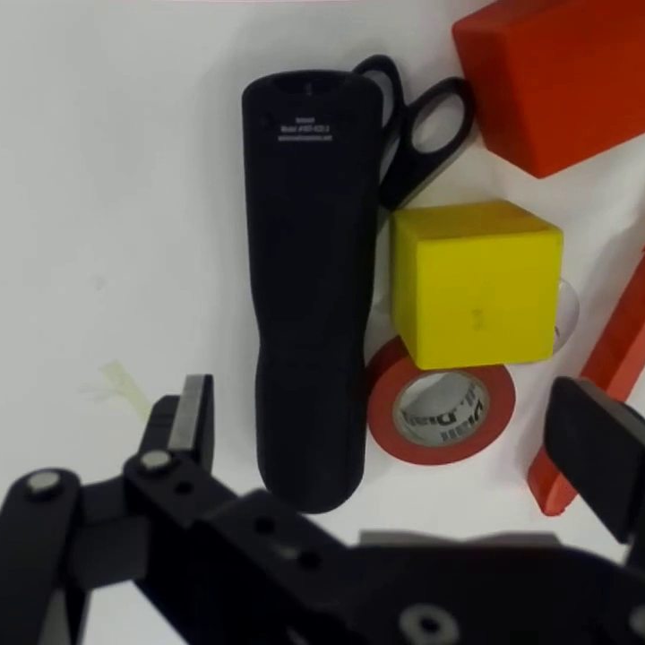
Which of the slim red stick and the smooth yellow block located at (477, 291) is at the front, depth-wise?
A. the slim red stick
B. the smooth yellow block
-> B
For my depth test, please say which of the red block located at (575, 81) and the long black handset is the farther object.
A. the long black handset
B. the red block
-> A
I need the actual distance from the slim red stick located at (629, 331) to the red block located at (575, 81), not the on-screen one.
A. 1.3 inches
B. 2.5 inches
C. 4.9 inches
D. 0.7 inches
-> C
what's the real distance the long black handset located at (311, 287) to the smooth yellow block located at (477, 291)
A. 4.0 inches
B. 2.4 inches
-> B
